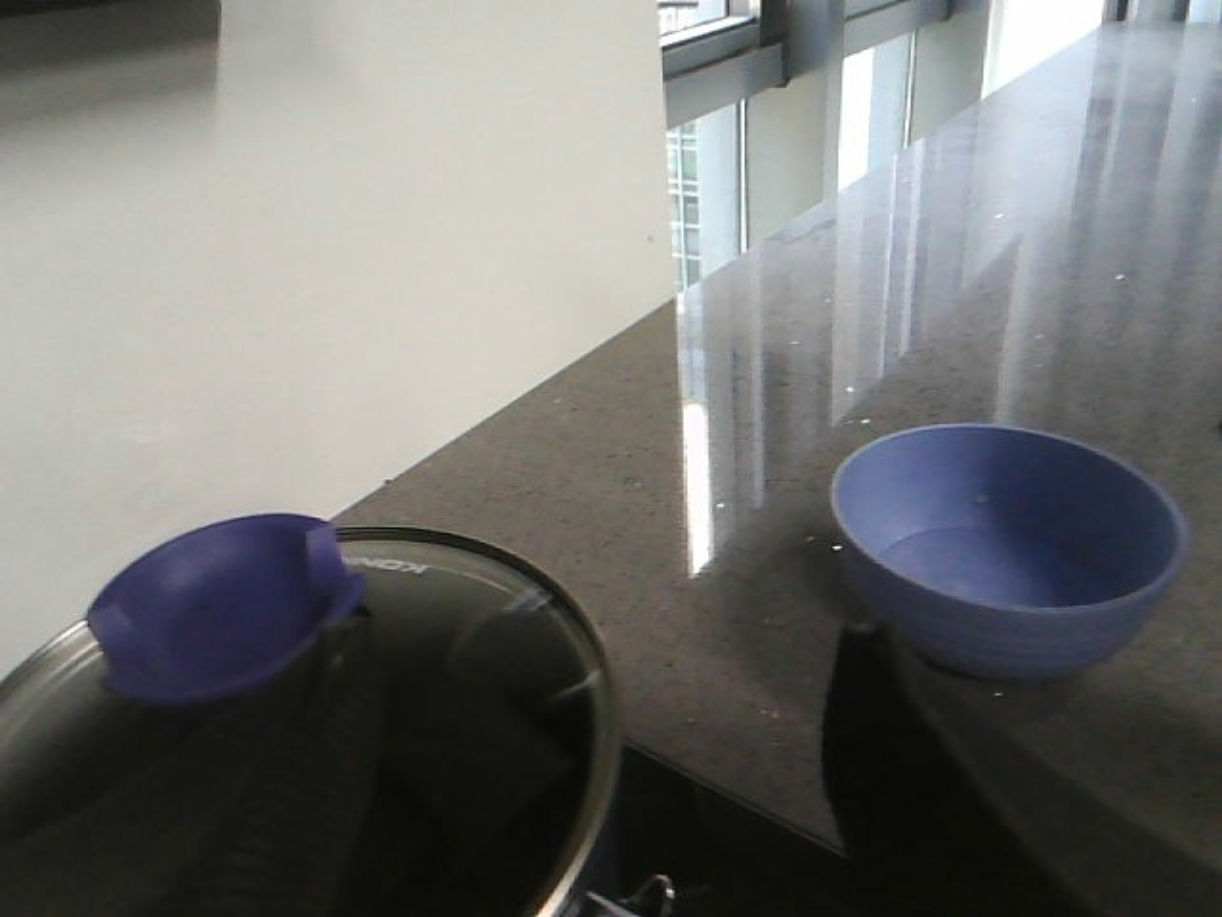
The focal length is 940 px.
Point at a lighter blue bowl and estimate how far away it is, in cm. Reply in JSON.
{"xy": [1011, 547], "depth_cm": 49.2}
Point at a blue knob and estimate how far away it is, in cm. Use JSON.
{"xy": [220, 604], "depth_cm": 23.5}
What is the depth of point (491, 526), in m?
0.57
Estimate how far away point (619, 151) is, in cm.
74.0
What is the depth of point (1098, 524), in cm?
46.8
